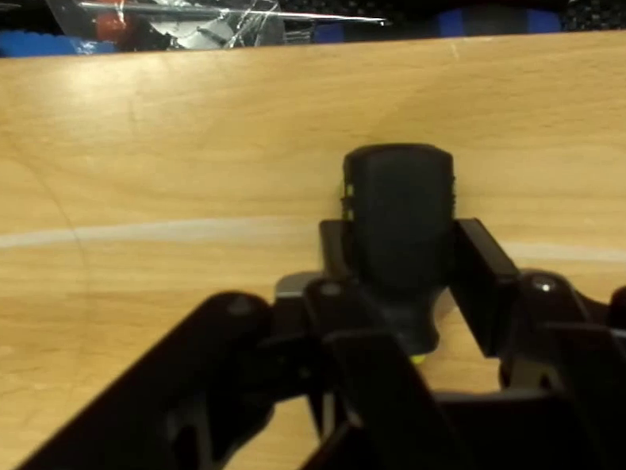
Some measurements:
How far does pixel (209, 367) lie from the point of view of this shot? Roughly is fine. Its depth is about 10 centimetres.
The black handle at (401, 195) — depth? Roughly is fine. It's roughly 16 centimetres from the lens.
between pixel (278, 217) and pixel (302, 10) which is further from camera Pixel (302, 10) sits farther back.
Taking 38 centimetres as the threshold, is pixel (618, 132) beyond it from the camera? no
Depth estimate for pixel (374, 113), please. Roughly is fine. Roughly 20 centimetres.
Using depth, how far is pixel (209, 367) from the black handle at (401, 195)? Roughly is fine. Around 8 centimetres, point to point.
